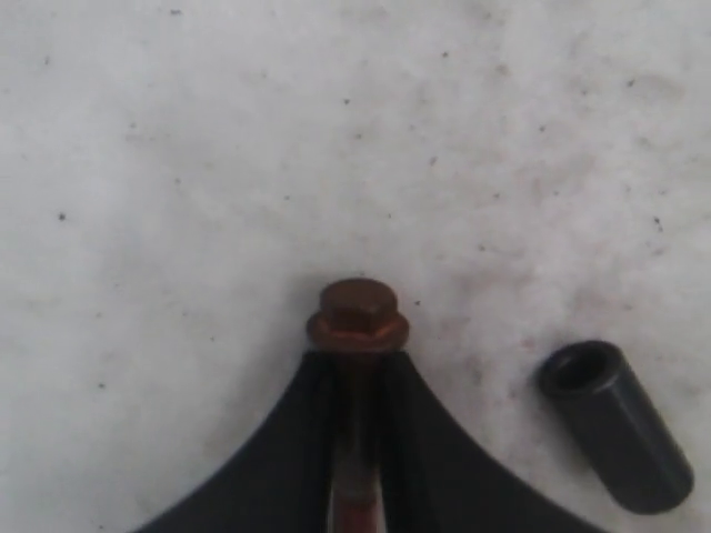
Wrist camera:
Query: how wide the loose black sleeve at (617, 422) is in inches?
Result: Around 0.6 inches across.
